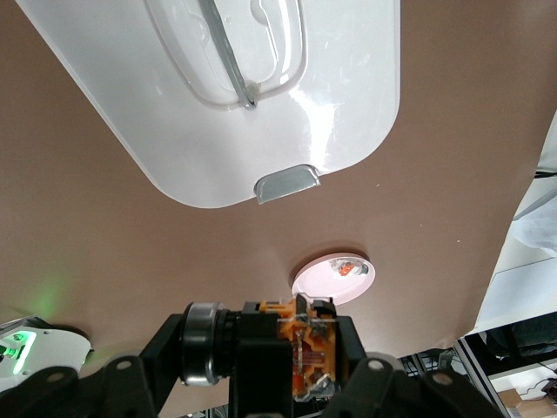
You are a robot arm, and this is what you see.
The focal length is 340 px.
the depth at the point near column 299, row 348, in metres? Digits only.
0.132
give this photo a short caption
robot gripper over a brown tabletop
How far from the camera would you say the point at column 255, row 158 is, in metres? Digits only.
0.302
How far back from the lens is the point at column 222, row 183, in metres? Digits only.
0.315
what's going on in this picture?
a black gripper with an orange part reaches over a brown surface holding a big glossy white plastic item, a small round pink item and a white device with a green glow.
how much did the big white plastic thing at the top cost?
can't tell from the photo
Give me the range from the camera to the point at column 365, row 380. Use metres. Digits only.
0.104
